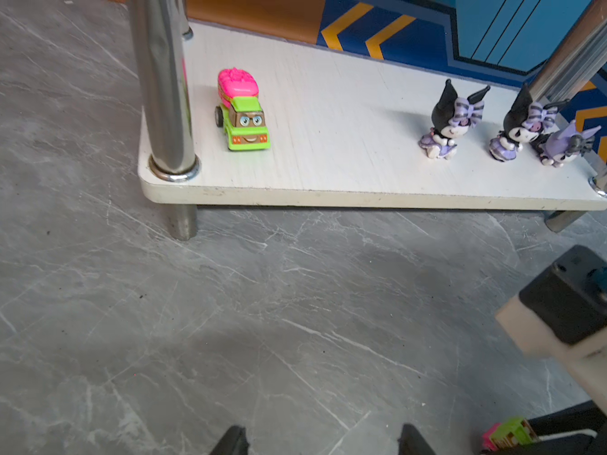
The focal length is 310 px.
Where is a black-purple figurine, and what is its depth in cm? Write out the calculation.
Location: (456, 114)
Endpoints: (432, 110), (471, 127)
Apparent size = √((471 − 432)² + (127 − 110)²) = 43 px
Physical size ≈ 3.7 cm
Distance from the camera = focal length × physical size / apparent size = 310 × 3.7 / 43 = 26.7 cm
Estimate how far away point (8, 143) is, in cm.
24.6
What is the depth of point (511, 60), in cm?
64.1
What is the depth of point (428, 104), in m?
0.344
